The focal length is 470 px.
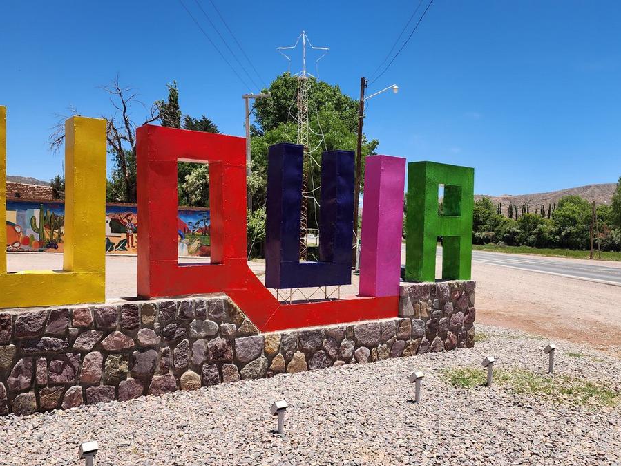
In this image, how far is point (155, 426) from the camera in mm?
4250

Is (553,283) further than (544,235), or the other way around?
(544,235)

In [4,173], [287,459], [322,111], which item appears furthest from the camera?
[322,111]

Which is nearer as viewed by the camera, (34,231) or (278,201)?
(278,201)

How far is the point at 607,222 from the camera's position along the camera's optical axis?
2128 inches

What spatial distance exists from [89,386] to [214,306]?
156 centimetres

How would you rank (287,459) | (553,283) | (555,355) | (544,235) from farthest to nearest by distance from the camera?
(544,235) → (553,283) → (555,355) → (287,459)

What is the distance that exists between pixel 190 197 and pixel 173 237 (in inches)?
977

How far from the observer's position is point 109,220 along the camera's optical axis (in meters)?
24.5

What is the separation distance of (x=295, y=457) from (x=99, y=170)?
3538 millimetres

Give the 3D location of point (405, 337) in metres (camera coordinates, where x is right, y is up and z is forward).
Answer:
(1.43, -1.58, 7.19)

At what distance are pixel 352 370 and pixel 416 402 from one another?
1.24m

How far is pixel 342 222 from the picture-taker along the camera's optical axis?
263 inches

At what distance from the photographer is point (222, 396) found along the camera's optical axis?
16.8 ft

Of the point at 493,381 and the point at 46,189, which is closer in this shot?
the point at 493,381

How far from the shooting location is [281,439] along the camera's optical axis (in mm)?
4082

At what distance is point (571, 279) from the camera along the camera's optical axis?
2123 centimetres

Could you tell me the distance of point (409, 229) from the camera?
7656 millimetres

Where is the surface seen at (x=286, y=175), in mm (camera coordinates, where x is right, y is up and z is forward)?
(-323, 756, 6086)

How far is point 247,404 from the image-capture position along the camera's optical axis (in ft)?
16.1

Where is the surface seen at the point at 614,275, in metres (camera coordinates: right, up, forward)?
(15.20, -2.13, 24.41)

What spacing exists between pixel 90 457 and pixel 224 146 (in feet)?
11.9

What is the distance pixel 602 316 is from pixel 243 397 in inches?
417
